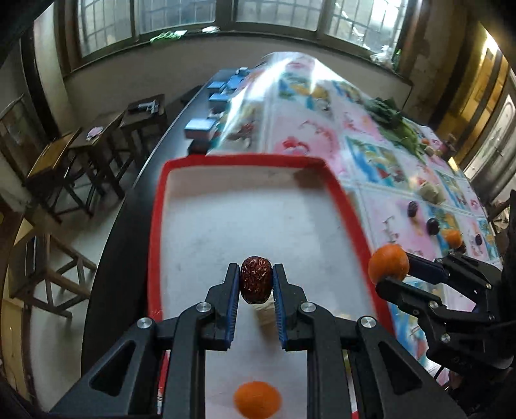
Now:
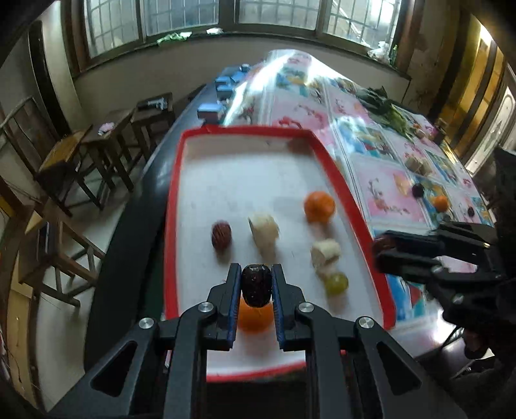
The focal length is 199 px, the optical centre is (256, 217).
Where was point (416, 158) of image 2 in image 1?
[432, 186]
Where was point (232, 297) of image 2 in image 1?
on the gripper
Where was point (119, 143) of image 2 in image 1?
[110, 147]
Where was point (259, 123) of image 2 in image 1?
[260, 145]
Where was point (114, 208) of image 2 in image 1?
[105, 216]
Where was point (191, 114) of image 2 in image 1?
[178, 129]
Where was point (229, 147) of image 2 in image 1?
[223, 179]
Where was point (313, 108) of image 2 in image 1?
[321, 125]
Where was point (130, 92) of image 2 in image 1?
[122, 93]
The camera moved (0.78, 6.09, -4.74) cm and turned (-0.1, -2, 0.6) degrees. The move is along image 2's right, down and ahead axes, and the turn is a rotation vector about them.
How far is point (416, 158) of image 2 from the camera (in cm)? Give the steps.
Same point in image 1: (432, 186)
Lens distortion: too large to triangulate
Depth ≈ 29.9 cm
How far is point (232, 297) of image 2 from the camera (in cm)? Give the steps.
Same point in image 1: it moves with the camera, so can't triangulate
Depth ≈ 8.8 cm
